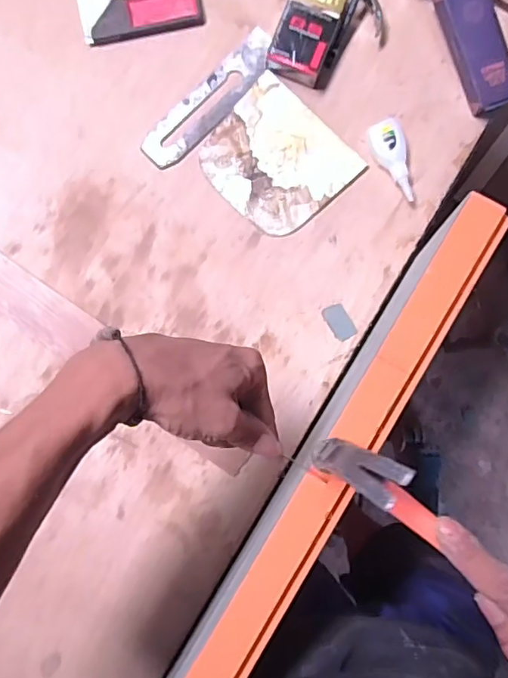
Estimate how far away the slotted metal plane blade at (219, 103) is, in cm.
57.2
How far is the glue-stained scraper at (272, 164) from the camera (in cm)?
57.0
